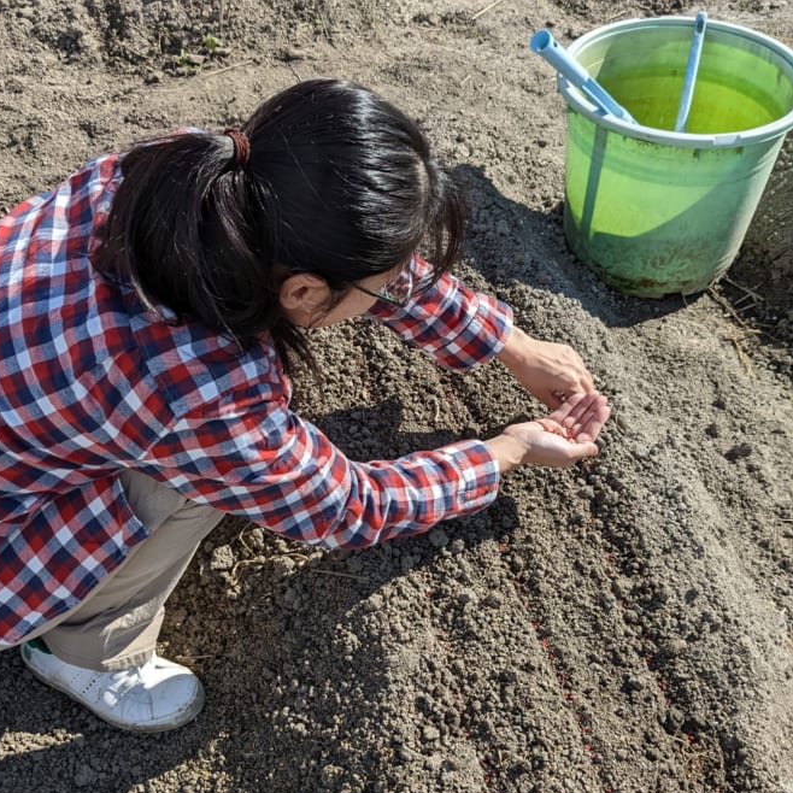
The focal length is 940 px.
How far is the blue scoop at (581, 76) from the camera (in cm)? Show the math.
Endpoints: (539, 30), (632, 124)
Physical size ≈ 31.8 cm
Size in pixels = √((632 − 539)² + (124 − 30)²) = 132 px
Distance from the camera = focal length × physical size / size in pixels = 940 × 31.8 / 132 = 226.5 cm
